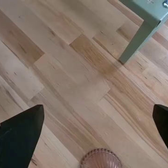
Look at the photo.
- Say whether the spot at pixel (97,75) is located less than 40 centimetres from the camera that shot this.
A. Yes
B. No
- A
- Where along the depth axis is the spot at pixel (130,159), counting from the camera?
A. 13.8 centimetres
B. 24.9 centimetres
C. 4.3 centimetres
D. 7.7 centimetres
- B
- Which has the larger depth value, the spot at pixel (36,139) or the spot at pixel (80,81)?
A. the spot at pixel (36,139)
B. the spot at pixel (80,81)
- B
- The spot at pixel (97,75) from the spot at pixel (36,139), distance?
A. 10.4 centimetres
B. 20.5 centimetres
- B
- Measure the straight-line distance from the spot at pixel (55,135) to the spot at pixel (59,72).
A. 3.5 centimetres
B. 6.4 centimetres
C. 20.6 centimetres
D. 11.4 centimetres
- D
- Looking at this photo, what's the depth of the spot at pixel (55,135)?
A. 25.7 centimetres
B. 3.2 centimetres
C. 12.8 centimetres
D. 6.3 centimetres
- A
